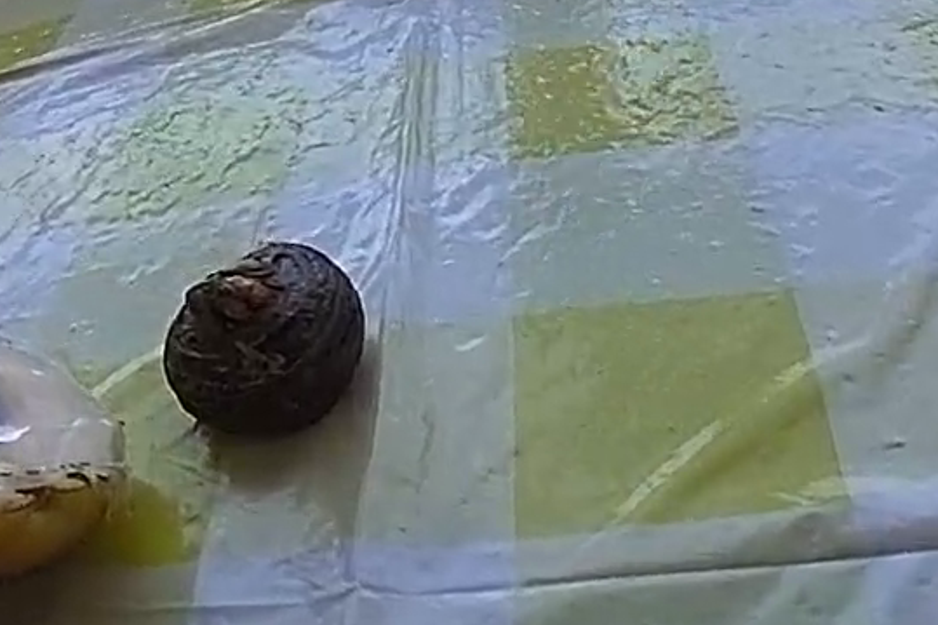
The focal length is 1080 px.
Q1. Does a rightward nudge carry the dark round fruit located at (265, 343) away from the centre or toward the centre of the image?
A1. Toward the centre

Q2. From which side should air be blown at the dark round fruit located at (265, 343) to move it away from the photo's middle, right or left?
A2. Right

